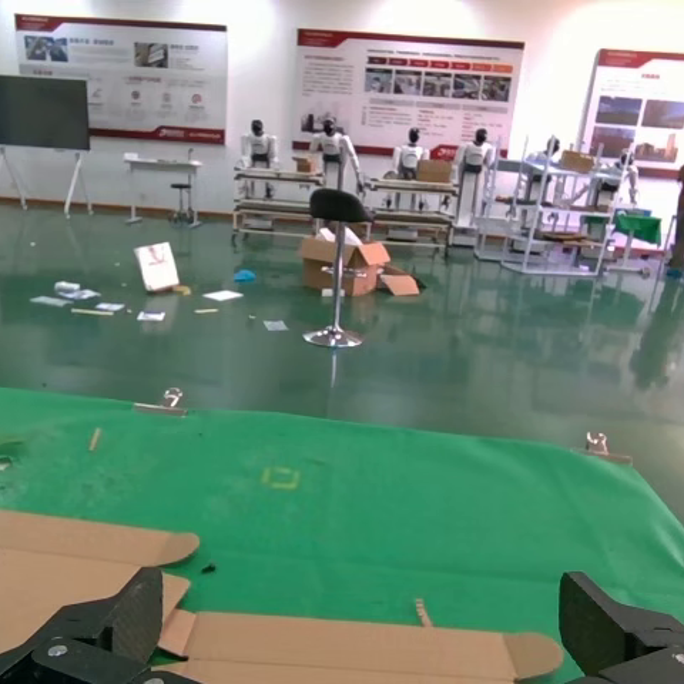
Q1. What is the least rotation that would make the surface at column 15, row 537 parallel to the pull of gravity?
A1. 89°

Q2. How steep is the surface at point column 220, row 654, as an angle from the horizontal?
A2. 2°

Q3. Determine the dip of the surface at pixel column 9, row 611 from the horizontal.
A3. 19°

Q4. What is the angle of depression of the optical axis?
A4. 17°

